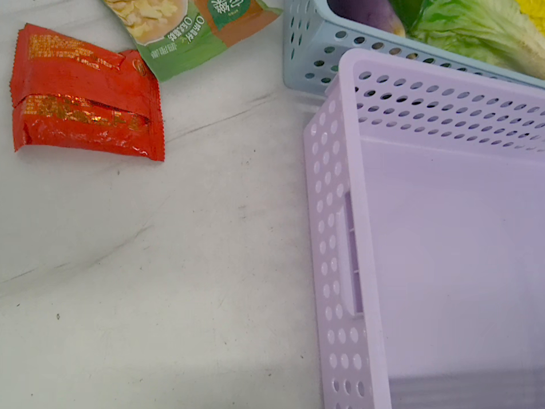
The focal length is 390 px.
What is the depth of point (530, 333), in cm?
34.9
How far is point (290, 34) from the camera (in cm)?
32.1
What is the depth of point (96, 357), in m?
0.242
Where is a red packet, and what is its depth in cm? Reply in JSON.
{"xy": [83, 91], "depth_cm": 25.3}
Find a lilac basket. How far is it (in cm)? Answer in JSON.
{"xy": [518, 309], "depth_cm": 35.2}
